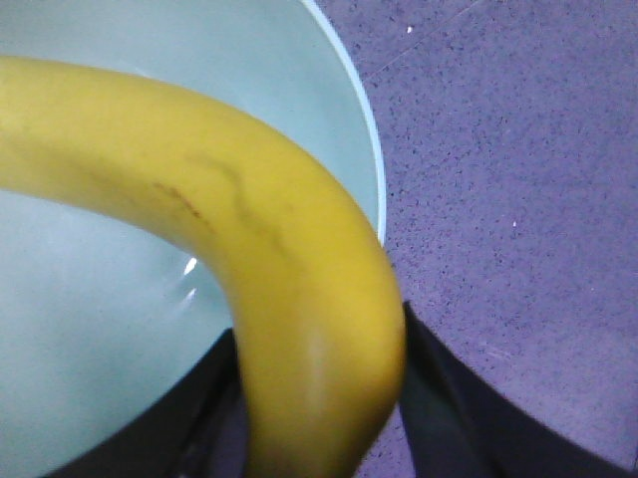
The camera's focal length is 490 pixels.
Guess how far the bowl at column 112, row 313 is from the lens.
22 cm
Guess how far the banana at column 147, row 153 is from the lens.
11 cm
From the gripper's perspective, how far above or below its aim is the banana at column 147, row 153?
up: 5 cm
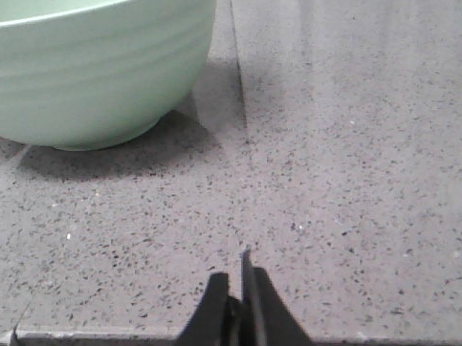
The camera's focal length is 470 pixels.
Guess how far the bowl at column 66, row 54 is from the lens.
23 cm
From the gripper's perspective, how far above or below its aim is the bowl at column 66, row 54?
up: 5 cm
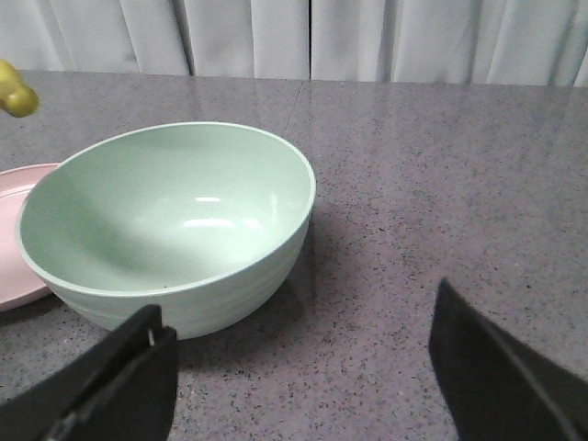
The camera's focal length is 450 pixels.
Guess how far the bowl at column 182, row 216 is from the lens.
40 cm
